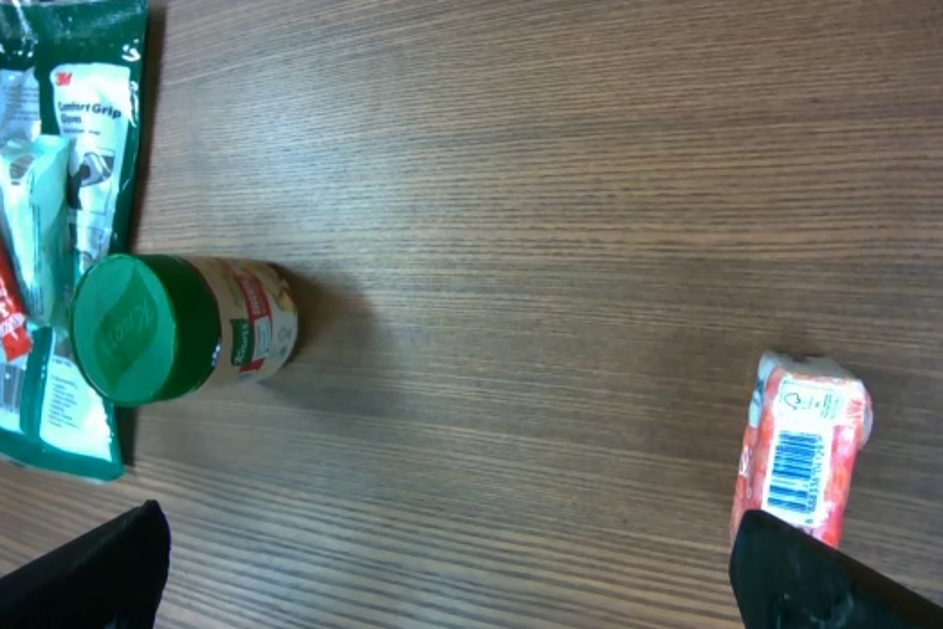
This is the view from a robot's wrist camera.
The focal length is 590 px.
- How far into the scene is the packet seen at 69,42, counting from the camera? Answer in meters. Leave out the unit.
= 0.351
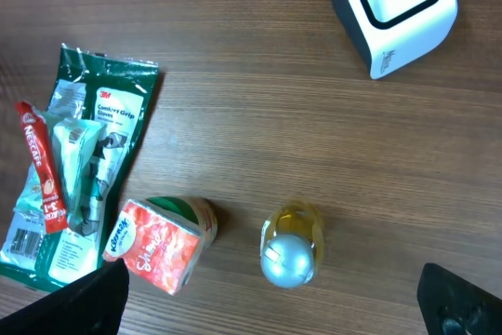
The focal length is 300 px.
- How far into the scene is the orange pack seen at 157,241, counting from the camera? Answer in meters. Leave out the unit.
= 0.241
